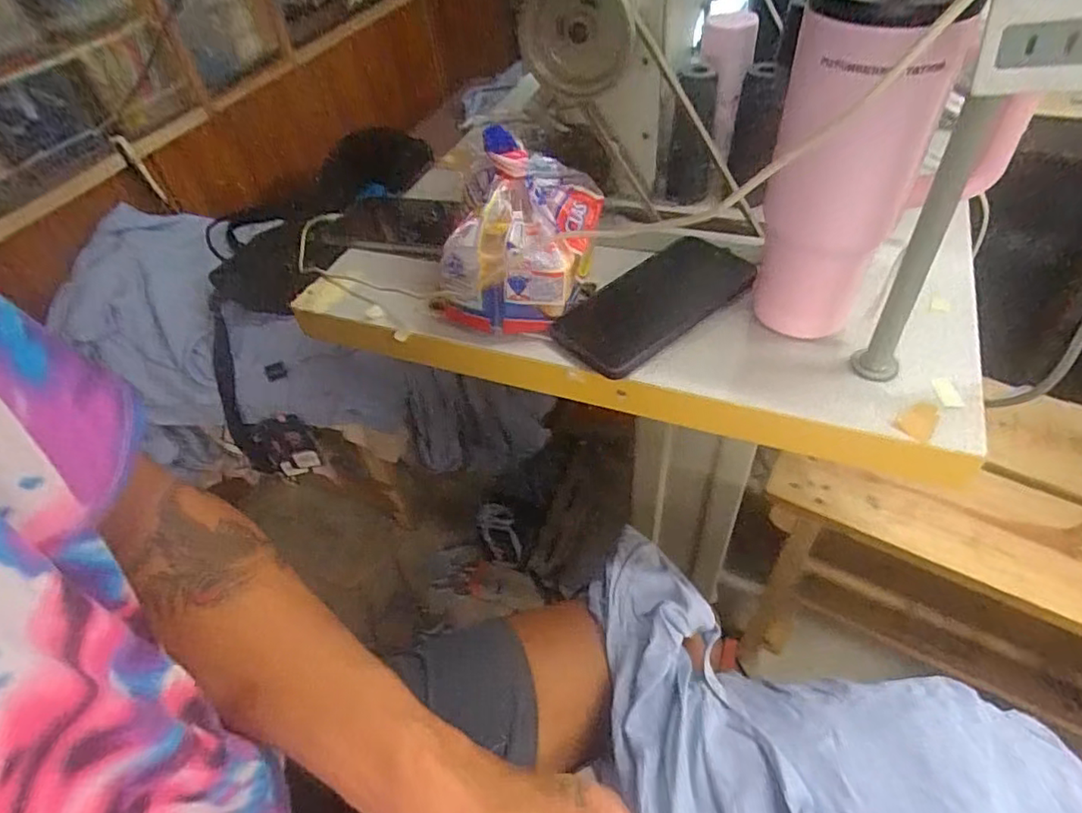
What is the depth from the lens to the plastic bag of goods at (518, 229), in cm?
46.8
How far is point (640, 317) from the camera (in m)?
0.475
